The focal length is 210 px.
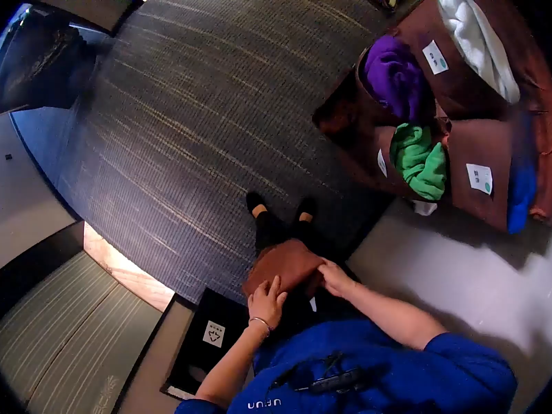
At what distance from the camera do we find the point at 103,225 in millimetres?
1082

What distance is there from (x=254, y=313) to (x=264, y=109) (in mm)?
859

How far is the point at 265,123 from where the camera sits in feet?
3.11

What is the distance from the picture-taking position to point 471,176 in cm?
21.0

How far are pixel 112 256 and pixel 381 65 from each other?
5.668 ft

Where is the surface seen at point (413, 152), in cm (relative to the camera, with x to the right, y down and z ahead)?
(24.9, -9.8, 31.7)

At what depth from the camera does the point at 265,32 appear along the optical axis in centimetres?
80.9

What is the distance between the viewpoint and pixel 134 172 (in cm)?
101.5

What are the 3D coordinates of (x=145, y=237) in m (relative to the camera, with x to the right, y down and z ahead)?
(-0.797, 0.189, 1.114)

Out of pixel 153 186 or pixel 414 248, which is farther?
pixel 153 186

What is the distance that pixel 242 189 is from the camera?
3.394ft

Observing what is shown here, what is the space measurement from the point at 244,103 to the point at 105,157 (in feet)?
3.10

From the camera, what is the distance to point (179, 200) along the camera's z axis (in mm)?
1061

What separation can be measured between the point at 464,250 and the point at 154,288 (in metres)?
1.81

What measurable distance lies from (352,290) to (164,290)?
130.0cm

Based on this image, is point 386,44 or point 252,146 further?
point 252,146

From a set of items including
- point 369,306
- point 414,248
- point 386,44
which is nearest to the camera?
point 386,44

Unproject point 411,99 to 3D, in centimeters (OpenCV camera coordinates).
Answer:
(22.0, -17.4, 25.9)

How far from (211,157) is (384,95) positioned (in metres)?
0.86

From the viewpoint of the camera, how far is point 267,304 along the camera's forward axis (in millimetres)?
458

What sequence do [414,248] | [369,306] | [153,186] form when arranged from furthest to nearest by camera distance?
[153,186]
[414,248]
[369,306]

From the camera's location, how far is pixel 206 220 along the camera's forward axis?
3.534 ft
